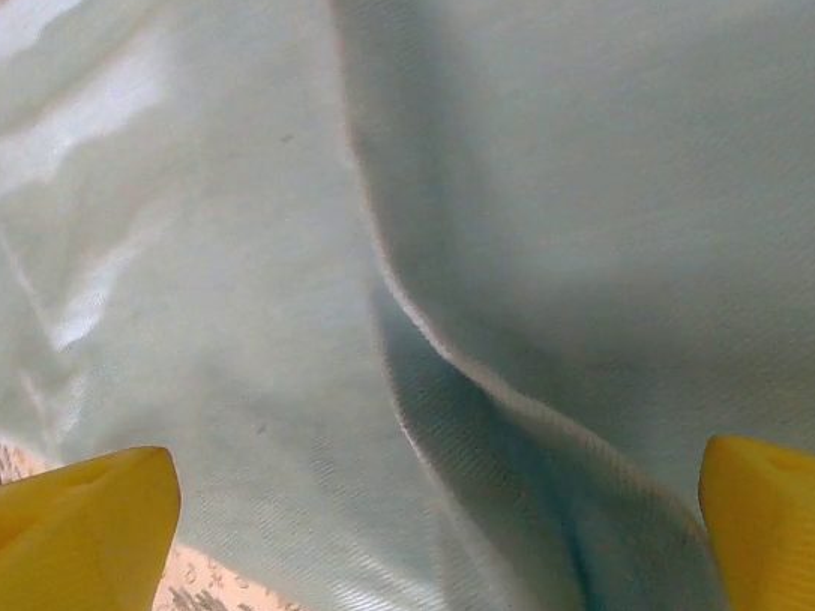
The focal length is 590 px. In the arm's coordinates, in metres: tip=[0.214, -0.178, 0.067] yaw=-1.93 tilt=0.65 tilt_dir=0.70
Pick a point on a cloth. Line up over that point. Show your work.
Cloth: pixel (419, 212)
Spot straight below the gripper: (555, 375)
Gap right in the picture ≈ -0.040 m
Gap up in the picture ≈ 0.036 m
Picture right, in the arm's axes = (cos(yaw), sin(yaw)) = (cos(-1.93), sin(-1.93)) = (-0.352, -0.936)
Picture up, in the arm's axes = (-sin(yaw), cos(yaw)) = (0.936, -0.352)
Move = gap right × picture right + gap up × picture up = -0.040 × (-0.352, -0.936) + 0.036 × (0.936, -0.352) = (0.048, 0.025) m
Target = tip + move = (0.214, -0.178) + (0.048, 0.025) = (0.262, -0.153) m
Distance to move = √(0.048² + 0.025²) = 0.054 m
Lined up before moving (within 0.02 m)? 0.054 ≥ 0.02, so no
